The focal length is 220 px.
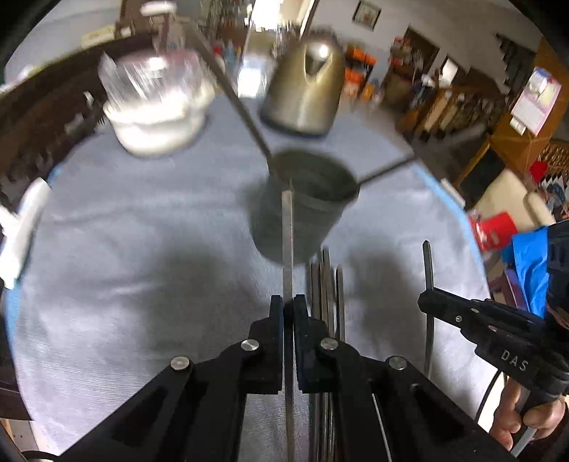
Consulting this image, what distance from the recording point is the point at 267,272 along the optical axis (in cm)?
22.1

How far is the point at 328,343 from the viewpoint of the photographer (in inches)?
2.96

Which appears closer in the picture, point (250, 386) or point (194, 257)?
point (250, 386)

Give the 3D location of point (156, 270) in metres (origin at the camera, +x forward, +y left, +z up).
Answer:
(0.189, 0.125, -0.037)

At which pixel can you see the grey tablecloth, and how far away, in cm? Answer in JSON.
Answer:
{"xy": [140, 249], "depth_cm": 19.7}

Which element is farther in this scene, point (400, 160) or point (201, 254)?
point (400, 160)

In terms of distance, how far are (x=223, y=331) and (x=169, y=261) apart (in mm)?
88

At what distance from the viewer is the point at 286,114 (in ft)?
1.198

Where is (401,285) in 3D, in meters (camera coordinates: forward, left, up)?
(0.254, -0.151, -0.068)

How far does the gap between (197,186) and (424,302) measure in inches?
10.85

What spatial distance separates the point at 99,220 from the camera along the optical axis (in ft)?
0.657

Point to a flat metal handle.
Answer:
[287,228]

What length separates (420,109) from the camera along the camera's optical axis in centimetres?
229.1

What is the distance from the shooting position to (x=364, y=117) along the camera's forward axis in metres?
2.627

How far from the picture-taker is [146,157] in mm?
284

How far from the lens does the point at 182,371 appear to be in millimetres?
59

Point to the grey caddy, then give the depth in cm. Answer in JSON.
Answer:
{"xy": [306, 209], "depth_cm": 15.3}

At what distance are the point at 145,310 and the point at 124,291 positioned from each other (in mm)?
31

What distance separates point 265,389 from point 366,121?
121.89 inches

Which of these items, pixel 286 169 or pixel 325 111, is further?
pixel 325 111
